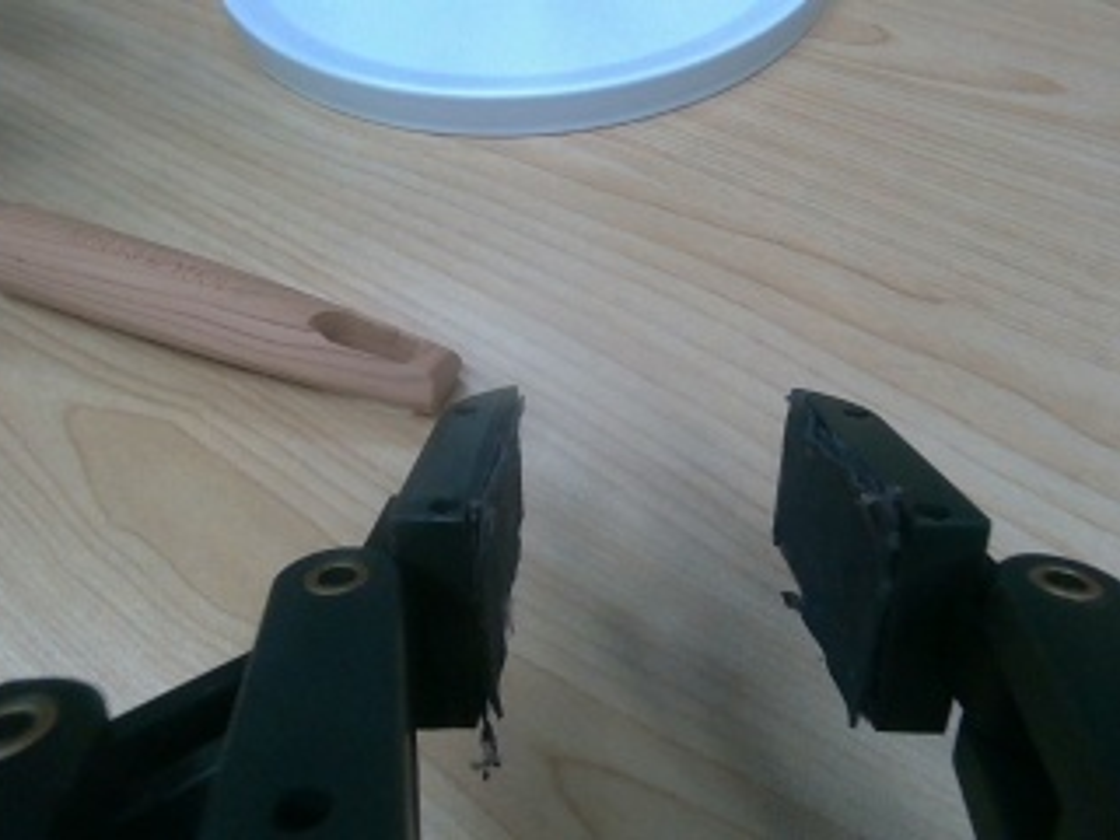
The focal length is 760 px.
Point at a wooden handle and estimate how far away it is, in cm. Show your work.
Position in the image: (110, 278)
Endpoints: (168, 345), (196, 258)
Apparent size = sqrt((196 - 168)^2 + (345 - 258)^2) = 91 px
Real size ≈ 2.0 cm
Depth = focal length * real size / apparent size = 760 * 2.0 / 91 = 16.7 cm
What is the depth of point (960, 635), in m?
0.075
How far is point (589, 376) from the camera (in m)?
0.163
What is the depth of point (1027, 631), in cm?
6.3
